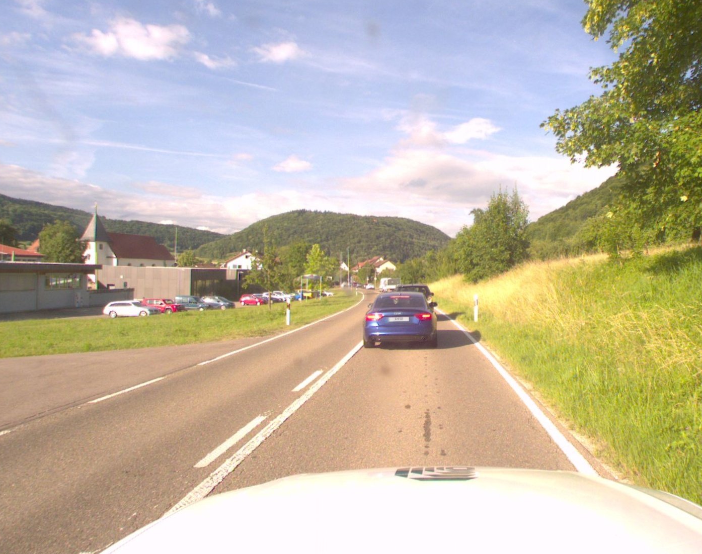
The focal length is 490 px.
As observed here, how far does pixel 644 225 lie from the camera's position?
1082cm

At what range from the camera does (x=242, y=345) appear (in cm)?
1369

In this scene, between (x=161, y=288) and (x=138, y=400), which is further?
(x=161, y=288)

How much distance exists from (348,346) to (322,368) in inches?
135

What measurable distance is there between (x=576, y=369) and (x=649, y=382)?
1.22 m

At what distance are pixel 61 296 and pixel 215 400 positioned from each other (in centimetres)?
5897

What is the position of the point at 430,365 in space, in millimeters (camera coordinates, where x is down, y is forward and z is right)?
(1667, 9191, 1570)

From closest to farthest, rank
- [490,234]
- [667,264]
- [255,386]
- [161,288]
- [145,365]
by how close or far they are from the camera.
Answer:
[255,386]
[145,365]
[667,264]
[490,234]
[161,288]

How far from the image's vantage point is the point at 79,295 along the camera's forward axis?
200ft

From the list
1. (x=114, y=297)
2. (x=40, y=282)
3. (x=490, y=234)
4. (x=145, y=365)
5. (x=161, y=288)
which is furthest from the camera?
(x=161, y=288)

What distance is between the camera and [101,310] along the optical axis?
196ft

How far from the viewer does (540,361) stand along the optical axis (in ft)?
27.1

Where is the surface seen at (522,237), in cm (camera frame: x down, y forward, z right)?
(-317, 3812, 1411)

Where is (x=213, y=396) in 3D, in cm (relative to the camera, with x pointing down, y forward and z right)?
(165, 719, -185)

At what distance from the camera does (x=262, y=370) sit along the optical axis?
9.33 meters

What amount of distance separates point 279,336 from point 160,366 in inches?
214

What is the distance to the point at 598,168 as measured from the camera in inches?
355

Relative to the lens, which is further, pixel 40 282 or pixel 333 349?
pixel 40 282

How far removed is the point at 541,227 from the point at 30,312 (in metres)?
49.7

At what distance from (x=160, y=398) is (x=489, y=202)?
35.8 meters

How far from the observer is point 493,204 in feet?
127

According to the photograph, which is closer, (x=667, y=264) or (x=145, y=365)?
(x=145, y=365)

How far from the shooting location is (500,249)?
3792 cm
